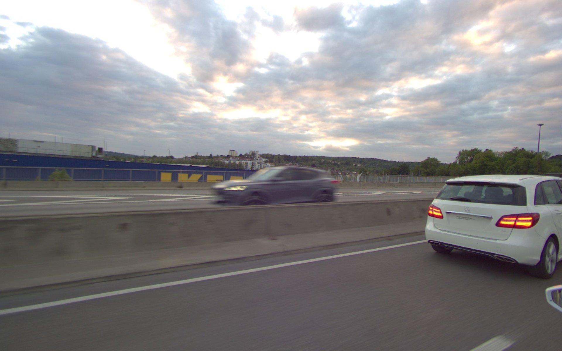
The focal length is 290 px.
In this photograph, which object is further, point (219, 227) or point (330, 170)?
point (330, 170)

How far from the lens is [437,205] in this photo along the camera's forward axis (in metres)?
4.44

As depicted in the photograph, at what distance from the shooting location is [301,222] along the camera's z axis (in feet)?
21.2

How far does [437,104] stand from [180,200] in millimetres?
12278

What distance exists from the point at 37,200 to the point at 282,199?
12.0m

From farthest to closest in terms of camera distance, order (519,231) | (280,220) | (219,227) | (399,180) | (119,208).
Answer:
(399,180) → (119,208) → (280,220) → (219,227) → (519,231)

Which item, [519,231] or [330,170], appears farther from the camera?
[330,170]

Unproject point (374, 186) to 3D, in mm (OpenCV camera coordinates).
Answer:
(9659, 871, 30613)

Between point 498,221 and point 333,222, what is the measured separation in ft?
11.7

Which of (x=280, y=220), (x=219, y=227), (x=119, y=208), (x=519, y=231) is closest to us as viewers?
(x=519, y=231)

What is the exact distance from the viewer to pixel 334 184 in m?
10.2

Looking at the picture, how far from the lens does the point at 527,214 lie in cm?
410

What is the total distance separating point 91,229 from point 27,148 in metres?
65.4

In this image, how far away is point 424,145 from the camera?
449cm

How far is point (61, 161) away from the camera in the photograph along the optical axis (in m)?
45.4

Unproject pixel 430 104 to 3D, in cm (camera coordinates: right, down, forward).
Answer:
(218, -104, 428)

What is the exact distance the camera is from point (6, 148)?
5116cm

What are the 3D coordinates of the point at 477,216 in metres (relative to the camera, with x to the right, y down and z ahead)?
(2.66, 0.50, 3.94)

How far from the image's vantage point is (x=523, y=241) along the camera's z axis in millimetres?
3917

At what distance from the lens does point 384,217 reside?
26.0 feet

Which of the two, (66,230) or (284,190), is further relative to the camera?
(284,190)

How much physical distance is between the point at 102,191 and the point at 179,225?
1740 centimetres

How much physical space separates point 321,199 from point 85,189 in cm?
1692
